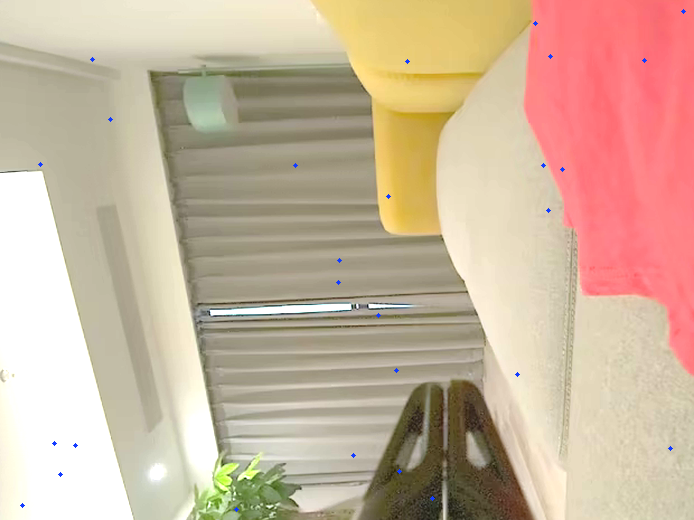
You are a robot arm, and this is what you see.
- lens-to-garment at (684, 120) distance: 0.14 m
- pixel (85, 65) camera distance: 3.32 m
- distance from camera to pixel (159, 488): 3.80 m
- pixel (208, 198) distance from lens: 3.82 m
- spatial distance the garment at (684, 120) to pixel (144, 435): 4.04 m
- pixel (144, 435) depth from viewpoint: 3.74 m
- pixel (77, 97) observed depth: 3.40 m
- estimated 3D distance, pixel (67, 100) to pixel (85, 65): 0.20 m
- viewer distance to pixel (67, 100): 3.32 m
